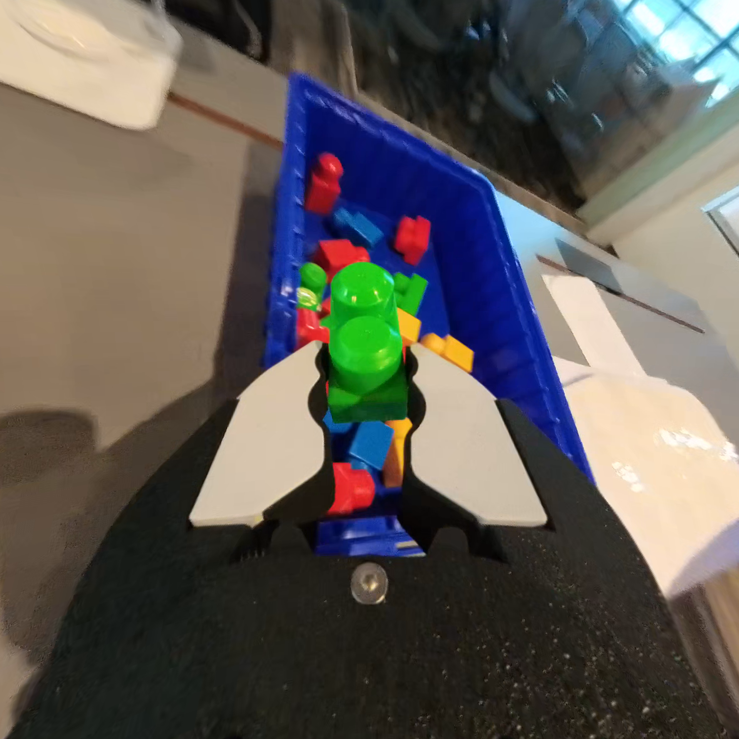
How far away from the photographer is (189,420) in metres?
0.231

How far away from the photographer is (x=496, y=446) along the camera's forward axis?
7.7 centimetres

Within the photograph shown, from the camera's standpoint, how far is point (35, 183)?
0.806 feet

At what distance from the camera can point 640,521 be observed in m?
0.433

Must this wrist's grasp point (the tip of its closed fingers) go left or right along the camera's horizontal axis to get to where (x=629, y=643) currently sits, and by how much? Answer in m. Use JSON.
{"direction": "right", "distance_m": 0.039}

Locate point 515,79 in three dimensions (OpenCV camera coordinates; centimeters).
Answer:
(119.2, -236.9, 252.9)

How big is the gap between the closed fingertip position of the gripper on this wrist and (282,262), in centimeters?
10.2

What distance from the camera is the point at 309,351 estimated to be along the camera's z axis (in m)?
0.116

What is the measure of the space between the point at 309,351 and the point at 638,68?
14.579 ft

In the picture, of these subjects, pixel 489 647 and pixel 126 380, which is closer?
pixel 489 647

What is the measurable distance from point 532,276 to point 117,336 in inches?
25.22

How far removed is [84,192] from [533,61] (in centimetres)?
354.3

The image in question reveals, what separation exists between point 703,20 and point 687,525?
5105mm

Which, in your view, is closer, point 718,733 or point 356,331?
point 718,733

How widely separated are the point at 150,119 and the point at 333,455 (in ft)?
1.262

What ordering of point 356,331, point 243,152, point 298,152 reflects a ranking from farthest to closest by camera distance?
point 243,152 → point 298,152 → point 356,331

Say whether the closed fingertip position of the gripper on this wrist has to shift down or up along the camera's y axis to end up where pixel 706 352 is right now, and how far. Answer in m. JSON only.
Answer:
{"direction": "up", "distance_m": 0.042}

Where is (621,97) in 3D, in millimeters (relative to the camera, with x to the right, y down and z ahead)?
(2298, -2481, 2829)

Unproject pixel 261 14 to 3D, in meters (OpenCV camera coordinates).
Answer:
(-0.355, -1.167, 1.018)

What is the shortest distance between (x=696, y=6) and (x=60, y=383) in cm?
564.2

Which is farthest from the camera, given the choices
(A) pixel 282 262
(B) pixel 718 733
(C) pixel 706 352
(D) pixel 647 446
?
(C) pixel 706 352

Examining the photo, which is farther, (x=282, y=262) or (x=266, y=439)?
(x=282, y=262)

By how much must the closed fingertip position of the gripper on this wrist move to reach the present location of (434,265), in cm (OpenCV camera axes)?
(9.5, -14.0, 30.5)

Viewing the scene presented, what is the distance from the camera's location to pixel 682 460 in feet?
1.609

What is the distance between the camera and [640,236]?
3251mm

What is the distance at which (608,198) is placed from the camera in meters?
3.233

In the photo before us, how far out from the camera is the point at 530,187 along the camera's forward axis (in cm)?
310.9
